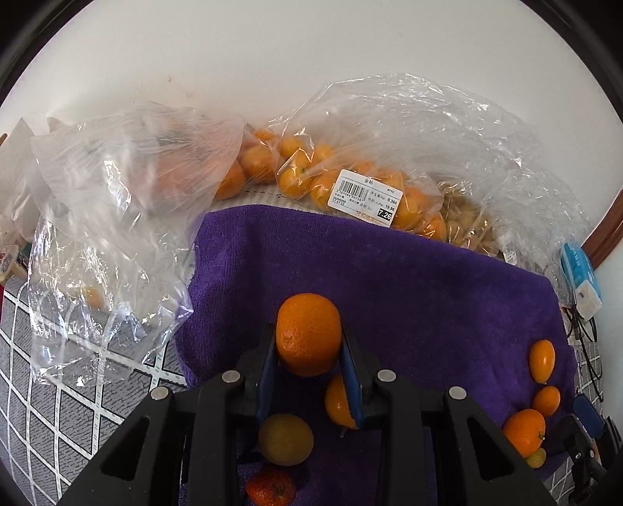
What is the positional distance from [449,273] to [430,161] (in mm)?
123

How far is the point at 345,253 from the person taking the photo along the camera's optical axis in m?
0.152

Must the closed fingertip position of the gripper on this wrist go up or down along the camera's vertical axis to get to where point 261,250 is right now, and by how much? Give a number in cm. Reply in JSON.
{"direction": "up", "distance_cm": 4.6}

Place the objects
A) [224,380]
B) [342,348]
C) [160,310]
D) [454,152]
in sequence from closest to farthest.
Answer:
[224,380], [342,348], [160,310], [454,152]

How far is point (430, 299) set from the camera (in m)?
0.163

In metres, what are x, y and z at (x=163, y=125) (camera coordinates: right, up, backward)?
(-0.116, 0.116, -0.140)

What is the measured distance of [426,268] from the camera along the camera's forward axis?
16.1 cm

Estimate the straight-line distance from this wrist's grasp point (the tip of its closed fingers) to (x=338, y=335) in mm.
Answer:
31

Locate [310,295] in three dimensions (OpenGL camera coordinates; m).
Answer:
(0.002, -0.012, -0.114)

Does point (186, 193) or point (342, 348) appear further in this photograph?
point (186, 193)

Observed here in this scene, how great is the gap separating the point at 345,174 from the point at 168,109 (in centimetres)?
17.6

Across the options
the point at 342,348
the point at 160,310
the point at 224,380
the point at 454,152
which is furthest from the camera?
the point at 454,152

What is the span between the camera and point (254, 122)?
233mm

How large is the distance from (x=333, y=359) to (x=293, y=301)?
0.033 m

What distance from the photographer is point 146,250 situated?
0.416ft

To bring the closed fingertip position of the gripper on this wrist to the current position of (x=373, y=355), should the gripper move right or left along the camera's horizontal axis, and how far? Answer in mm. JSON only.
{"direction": "right", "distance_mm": 27}

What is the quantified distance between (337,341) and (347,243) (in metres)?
0.070

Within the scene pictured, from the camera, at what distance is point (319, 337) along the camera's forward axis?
0.098 meters

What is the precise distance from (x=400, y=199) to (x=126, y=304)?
0.713ft

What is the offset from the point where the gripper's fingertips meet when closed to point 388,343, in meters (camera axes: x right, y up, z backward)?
(0.052, -0.012, -0.010)

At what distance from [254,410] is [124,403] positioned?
0.331ft

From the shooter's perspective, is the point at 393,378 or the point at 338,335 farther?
the point at 338,335

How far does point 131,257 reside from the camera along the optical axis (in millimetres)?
123

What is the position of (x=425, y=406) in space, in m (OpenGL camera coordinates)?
(0.039, -0.046, -0.063)

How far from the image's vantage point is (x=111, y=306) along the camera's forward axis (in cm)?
11.5

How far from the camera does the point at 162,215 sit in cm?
13.3

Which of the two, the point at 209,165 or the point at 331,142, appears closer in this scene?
the point at 209,165
